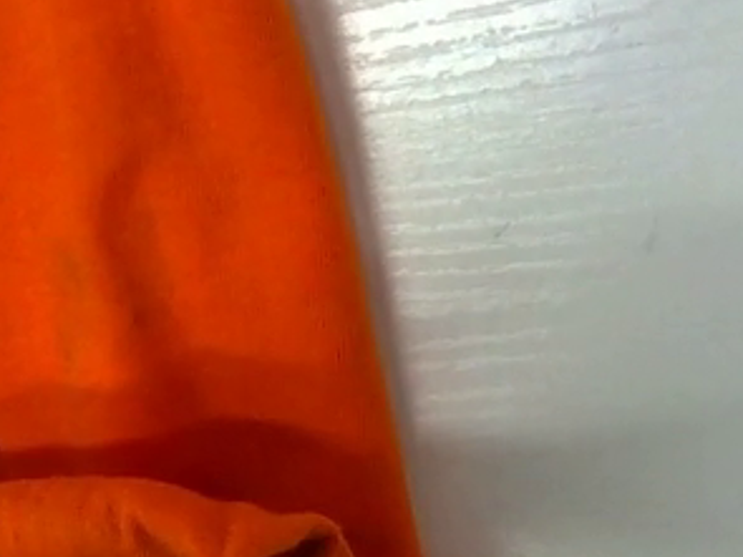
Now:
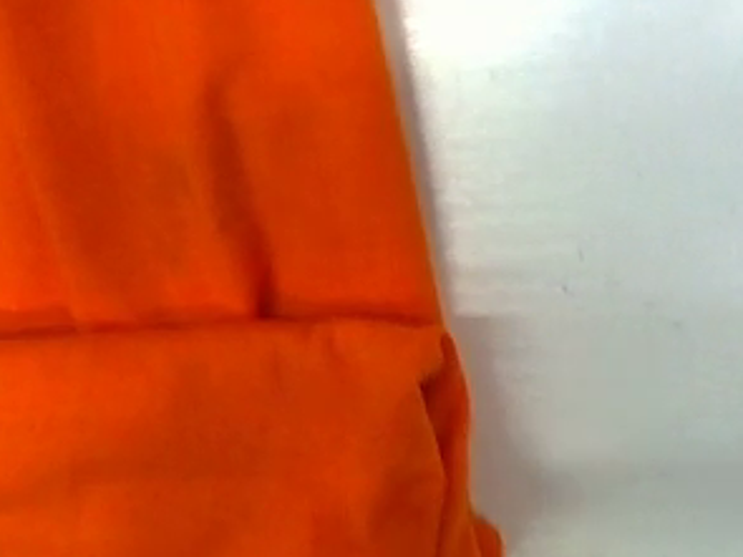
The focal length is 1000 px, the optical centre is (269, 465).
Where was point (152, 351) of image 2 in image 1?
out of view
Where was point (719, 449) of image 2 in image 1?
out of view
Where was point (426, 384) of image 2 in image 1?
out of view
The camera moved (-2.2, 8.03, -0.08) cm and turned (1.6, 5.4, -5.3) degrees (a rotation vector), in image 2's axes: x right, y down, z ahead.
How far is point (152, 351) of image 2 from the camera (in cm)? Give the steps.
In image 1: out of view, so can't triangulate
Depth ≈ 19.5 cm
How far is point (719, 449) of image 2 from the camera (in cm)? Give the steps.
In image 1: out of view, so can't triangulate
Depth ≈ 17.4 cm
